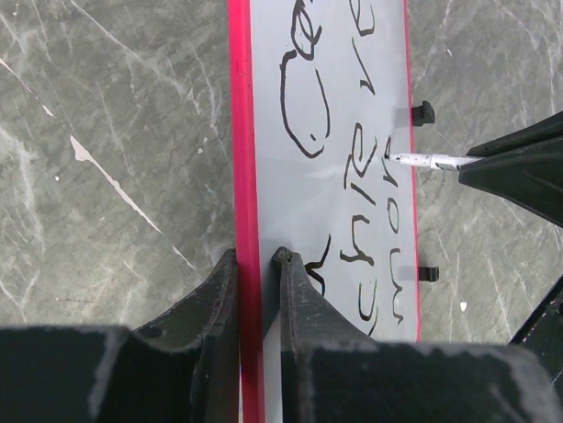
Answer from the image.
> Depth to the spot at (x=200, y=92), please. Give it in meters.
0.335 meters
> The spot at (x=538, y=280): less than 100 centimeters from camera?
Yes
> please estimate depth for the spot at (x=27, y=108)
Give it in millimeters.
296 millimeters
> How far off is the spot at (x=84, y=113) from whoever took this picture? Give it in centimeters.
30.8 centimeters
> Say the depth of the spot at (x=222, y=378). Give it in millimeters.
85 millimeters
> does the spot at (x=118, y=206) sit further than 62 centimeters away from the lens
No
